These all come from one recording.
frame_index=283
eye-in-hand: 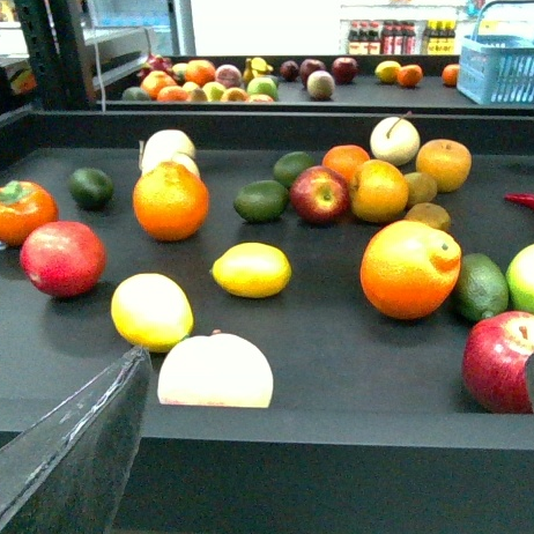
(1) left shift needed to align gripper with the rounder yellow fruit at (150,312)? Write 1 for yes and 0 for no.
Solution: 1
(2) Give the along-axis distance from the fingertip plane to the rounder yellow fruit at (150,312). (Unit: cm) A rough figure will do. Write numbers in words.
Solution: Twenty-six centimetres.
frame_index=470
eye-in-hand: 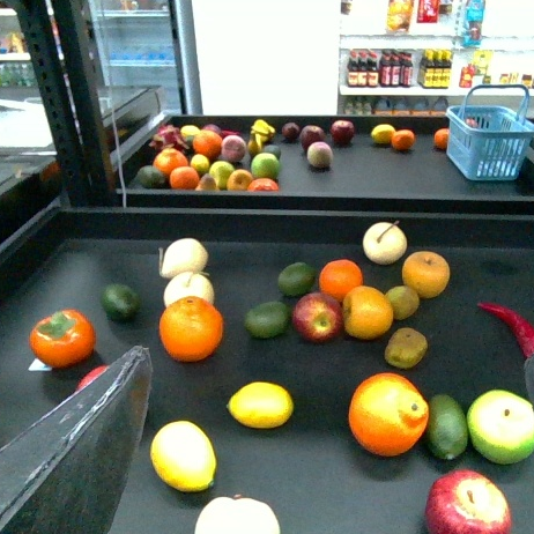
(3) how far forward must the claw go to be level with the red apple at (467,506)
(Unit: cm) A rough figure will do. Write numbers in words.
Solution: Eighteen centimetres.
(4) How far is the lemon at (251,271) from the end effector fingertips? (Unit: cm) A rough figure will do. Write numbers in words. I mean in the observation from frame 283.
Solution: Thirty-nine centimetres.
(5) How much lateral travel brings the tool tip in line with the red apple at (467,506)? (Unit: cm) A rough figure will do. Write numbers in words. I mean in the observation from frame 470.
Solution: Right by fifteen centimetres.
